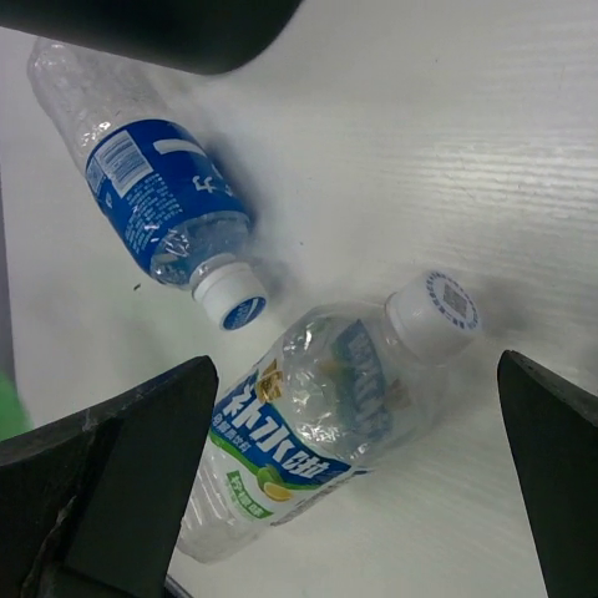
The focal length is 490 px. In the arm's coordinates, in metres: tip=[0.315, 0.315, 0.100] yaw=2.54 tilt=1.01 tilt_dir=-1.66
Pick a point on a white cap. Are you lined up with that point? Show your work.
White cap: pixel (434, 314)
Where the gripper would land, going straight down: (406, 355)
Gap right in the picture ≈ 0.011 m
Gap up in the picture ≈ 0.015 m
Picture right, in the arm's axes = (cos(yaw), sin(yaw)) = (cos(2.54), sin(2.54)) = (-0.824, 0.566)
Picture up, in the arm's axes = (-sin(yaw), cos(yaw)) = (-0.566, -0.824)
Move = gap right × picture right + gap up × picture up = 0.011 × (-0.824, 0.566) + 0.015 × (-0.566, -0.824) = (-0.018, -0.006) m
Target = tip + move = (0.315, 0.315) + (-0.018, -0.006) = (0.297, 0.309) m
Distance to move = √((-0.018)² + (-0.006)²) = 0.019 m
Lined up (within 0.02 m)? 0.019 < 0.02, so yes
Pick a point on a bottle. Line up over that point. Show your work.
Bottle: pixel (170, 206)
Where the gripper would land, going straight down: (406, 355)
Gap right in the picture ≈ -0.127 m
Gap up in the picture ≈ 0.063 m
Picture right, in the arm's axes = (cos(yaw), sin(yaw)) = (cos(2.54), sin(2.54)) = (-0.824, 0.566)
Picture up, in the arm's axes = (-sin(yaw), cos(yaw)) = (-0.566, -0.824)
Move = gap right × picture right + gap up × picture up = -0.127 × (-0.824, 0.566) + 0.063 × (-0.566, -0.824) = (0.069, -0.124) m
Target = tip + move = (0.315, 0.315) + (0.069, -0.124) = (0.384, 0.191) m
Distance to move = √(0.069² + (-0.124)²) = 0.142 m
Already lined up (within 0.02 m)? 0.142 ≥ 0.02, so no
